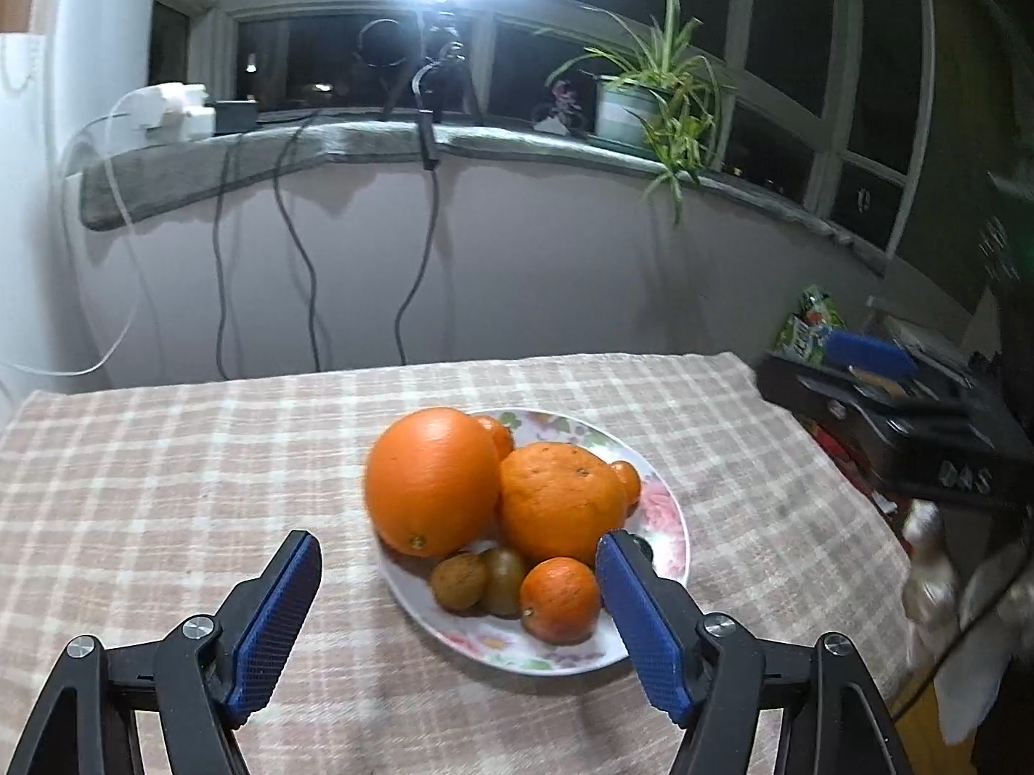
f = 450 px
Question: I need to know which is nearer the camera, the flowered white plate or the dark round fruit located at (505, 577).
Answer: The dark round fruit.

Question: For the checked tablecloth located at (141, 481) and the brown kiwi-like fruit located at (459, 581), which is farther from the camera?
Answer: The checked tablecloth.

Question: distance the checked tablecloth and the dark round fruit located at (505, 577)
Answer: 0.252m.

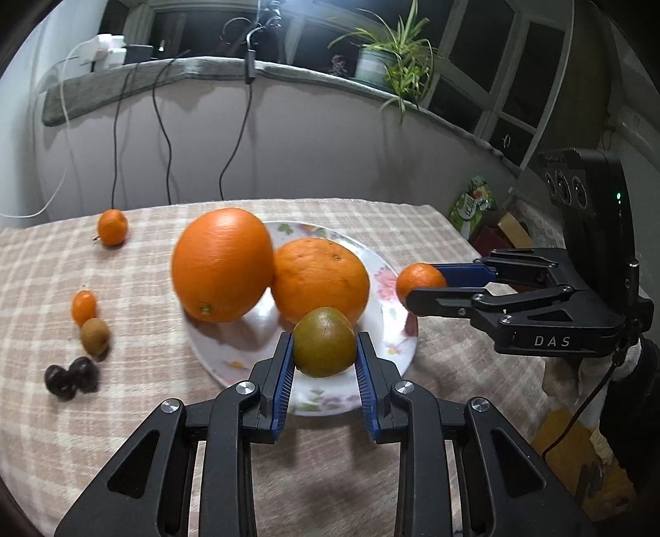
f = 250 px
Question: I need to know which is nearer the camera, the green-brown round fruit or the small mandarin.
Answer: The green-brown round fruit.

Question: distance the green-brown round fruit located at (324, 341) and the flowered white plate located at (387, 289)
Answer: 0.127m.

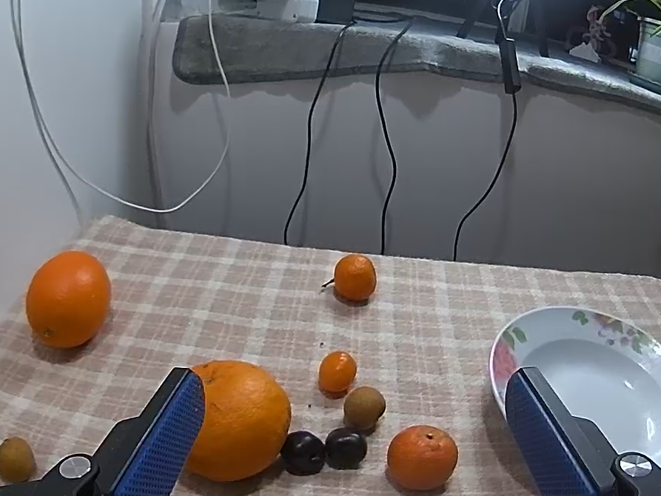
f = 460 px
Question: I need to know which is nearer the camera, the stemmed tangerine or the mandarin.
Answer: The mandarin.

Question: distance the large orange located at (241, 429) and the stemmed tangerine located at (354, 277)
Answer: 0.180m.

